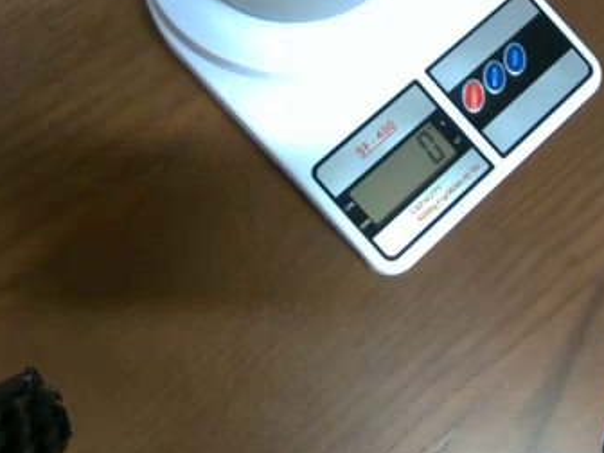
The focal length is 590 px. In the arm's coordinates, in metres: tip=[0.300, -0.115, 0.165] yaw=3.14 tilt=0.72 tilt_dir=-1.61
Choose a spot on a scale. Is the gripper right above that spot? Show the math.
Scale: pixel (380, 90)
Spot straight below the gripper: (325, 382)
Error right in the image ≈ 0.024 m
Error up in the image ≈ 0.130 m
Image right, in the arm's axes = (cos(yaw), sin(yaw)) = (cos(3.14), sin(3.14)) = (-1.000, 0.002)
Image up, in the arm's axes = (-sin(yaw), cos(yaw)) = (-0.002, -1.000)
Move = error right * image right + error up * image up = 0.024 * (-1.000, 0.002) + 0.130 * (-0.002, -1.000) = (-0.024, -0.130) m
Target = tip + move = (0.300, -0.115) + (-0.024, -0.130) = (0.276, -0.245) m
Length of the move = sqrt((-0.024)^2 + (-0.130)^2) = 0.132 m
Lined up (within 0.02 m)? 0.132 >= 0.02, so no
